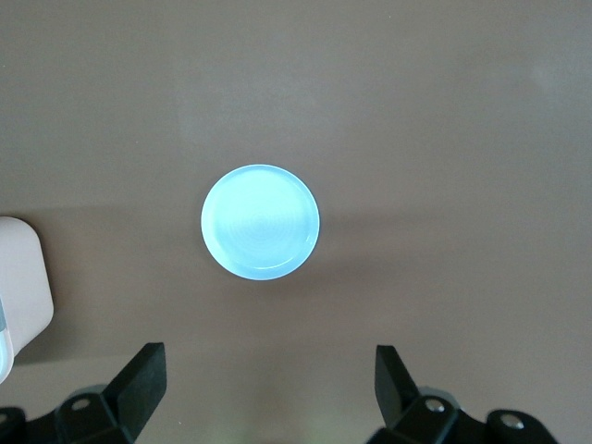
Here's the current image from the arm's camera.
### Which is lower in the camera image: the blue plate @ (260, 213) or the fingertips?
The fingertips are lower in the camera image.

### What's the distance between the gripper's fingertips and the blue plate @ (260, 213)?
It measures 42.2 centimeters.

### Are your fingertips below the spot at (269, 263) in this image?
Yes.

